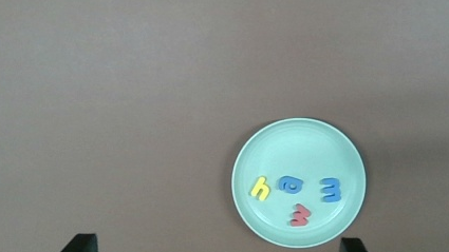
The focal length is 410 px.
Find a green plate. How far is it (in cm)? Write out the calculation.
Pixel: (274, 152)
Edge pixels: (231, 183), (366, 183)
Size in pixels = 366 - 231 = 135 px
True size ≈ 20.0 cm
Depth = focal length × true size / size in pixels = 410 × 20.0 / 135 = 60.7 cm
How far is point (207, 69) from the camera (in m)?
0.62
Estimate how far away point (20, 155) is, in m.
0.64
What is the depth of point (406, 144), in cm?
62.7
